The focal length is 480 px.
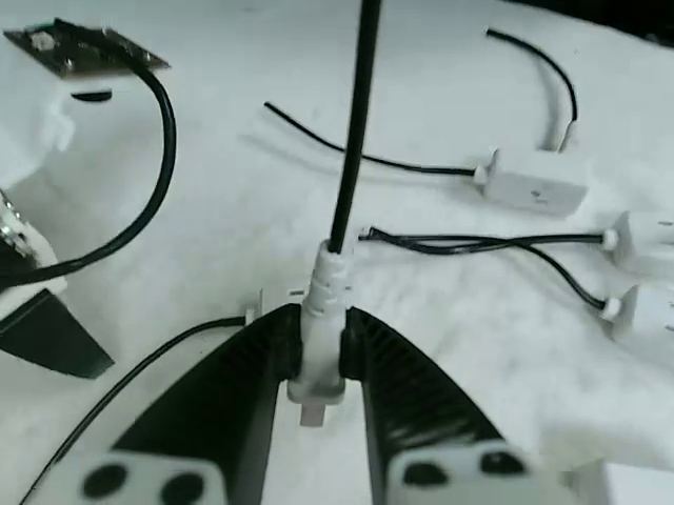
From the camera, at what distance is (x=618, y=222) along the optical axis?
0.24 meters

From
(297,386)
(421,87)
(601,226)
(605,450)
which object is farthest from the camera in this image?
(421,87)

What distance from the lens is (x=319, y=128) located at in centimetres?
32.1

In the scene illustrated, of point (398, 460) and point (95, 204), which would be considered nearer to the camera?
point (398, 460)

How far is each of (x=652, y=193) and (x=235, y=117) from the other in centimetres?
26.3

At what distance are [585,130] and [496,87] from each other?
0.209 feet

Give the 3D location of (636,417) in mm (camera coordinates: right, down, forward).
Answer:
(130, 73, 204)

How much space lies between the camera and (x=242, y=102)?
13.39 inches

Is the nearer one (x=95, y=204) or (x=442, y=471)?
(x=442, y=471)

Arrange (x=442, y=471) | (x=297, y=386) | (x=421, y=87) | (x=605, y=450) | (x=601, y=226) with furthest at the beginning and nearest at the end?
(x=421, y=87), (x=601, y=226), (x=605, y=450), (x=297, y=386), (x=442, y=471)

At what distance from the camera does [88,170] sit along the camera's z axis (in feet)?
1.01

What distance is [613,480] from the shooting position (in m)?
0.18

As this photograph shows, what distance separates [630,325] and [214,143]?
0.840 feet

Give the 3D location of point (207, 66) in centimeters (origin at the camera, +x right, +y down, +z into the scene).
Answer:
(-9.3, -13.6, 36.5)

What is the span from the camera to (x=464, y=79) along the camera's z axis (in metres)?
0.33

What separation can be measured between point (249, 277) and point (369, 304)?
0.222 ft

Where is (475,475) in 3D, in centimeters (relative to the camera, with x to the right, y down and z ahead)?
(2.2, 3.6, 7.5)

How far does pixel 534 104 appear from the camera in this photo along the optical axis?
0.32m

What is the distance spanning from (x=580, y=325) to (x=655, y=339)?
31mm

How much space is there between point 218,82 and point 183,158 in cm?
7.7

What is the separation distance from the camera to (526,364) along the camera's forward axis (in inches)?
8.60

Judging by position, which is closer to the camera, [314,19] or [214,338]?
[214,338]

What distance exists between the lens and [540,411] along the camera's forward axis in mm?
207
